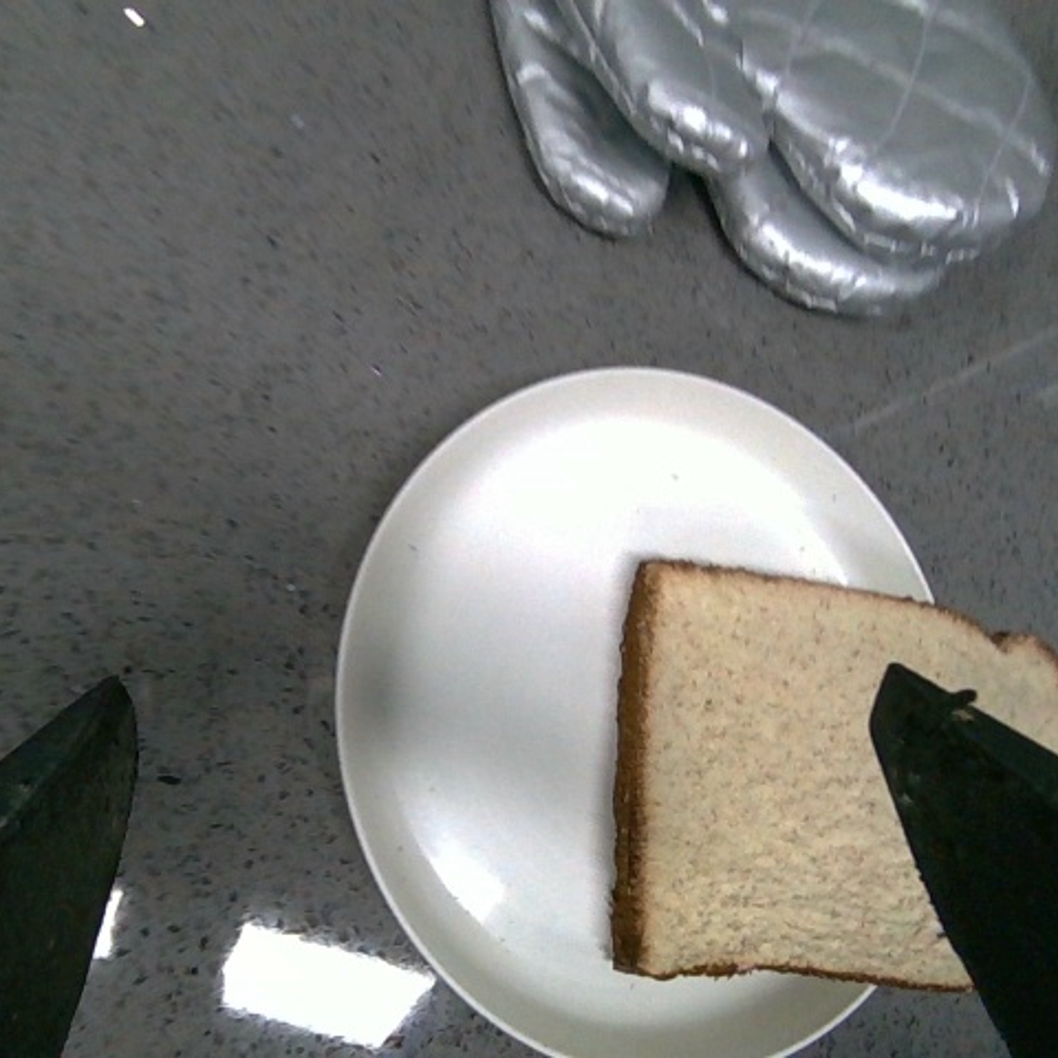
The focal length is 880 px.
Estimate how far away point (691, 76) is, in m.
0.246
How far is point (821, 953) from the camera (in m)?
0.225
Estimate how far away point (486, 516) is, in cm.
24.7
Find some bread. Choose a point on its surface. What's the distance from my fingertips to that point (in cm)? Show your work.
Where the fingertips would meet: at (498, 701), depth ≈ 10.2 cm
Bread: at (765, 858), depth ≈ 23.1 cm
Forward = object depth - fingertip depth = 23.1 - 10.2 = 12.9 cm
Right of the fingertips ≈ 8.4 cm
Down from the fingertips ≈ 6.5 cm
Distance = sqrt(forward^2 + right^2 + down^2) = sqrt(12.9^2 + 8.4^2 + 6.5^2) = 16.7 cm
